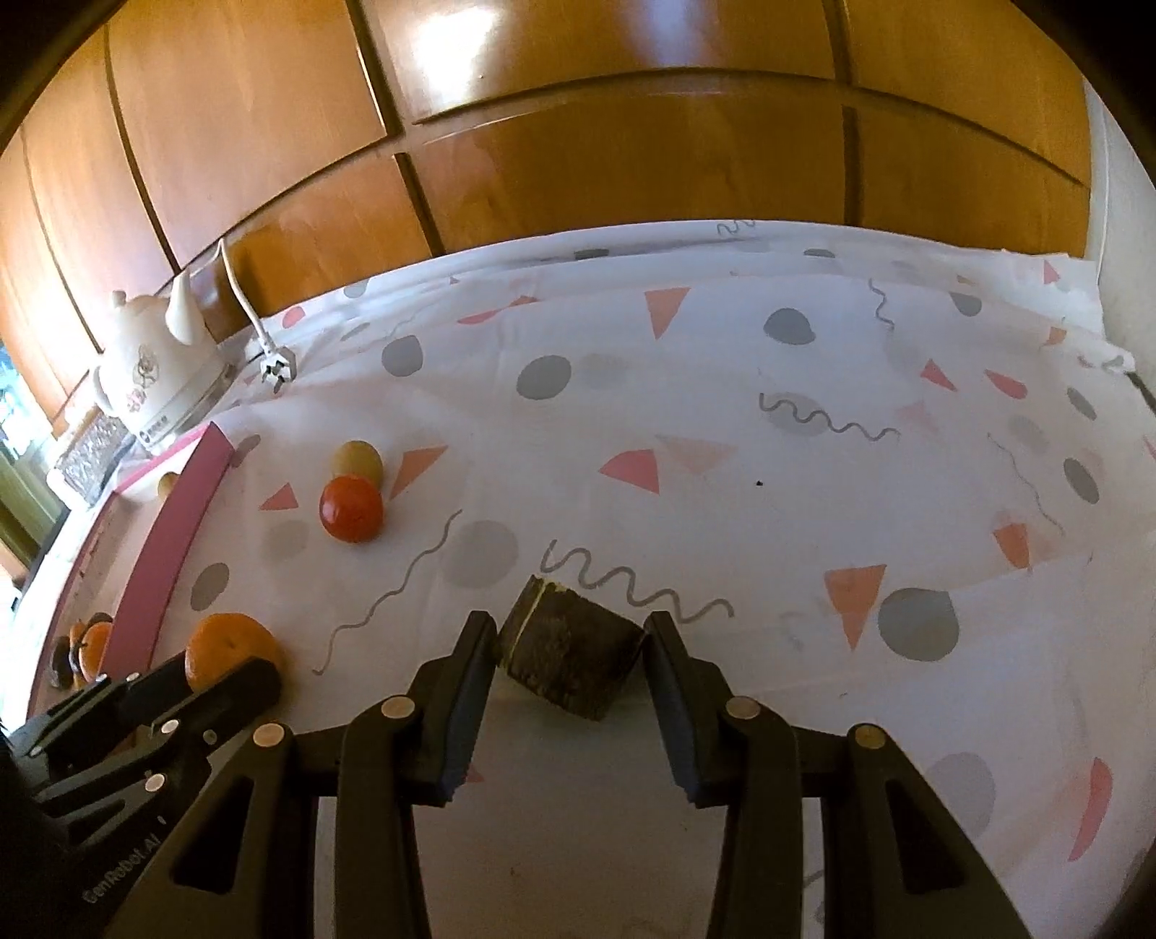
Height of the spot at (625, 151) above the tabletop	9.3 cm
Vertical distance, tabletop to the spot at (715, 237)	1.8 cm
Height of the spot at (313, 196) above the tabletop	13.5 cm
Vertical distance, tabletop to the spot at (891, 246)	2.3 cm
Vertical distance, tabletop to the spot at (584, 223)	3.0 cm
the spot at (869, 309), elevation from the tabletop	1.7 cm
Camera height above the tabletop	12.3 cm
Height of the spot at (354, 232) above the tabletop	7.8 cm
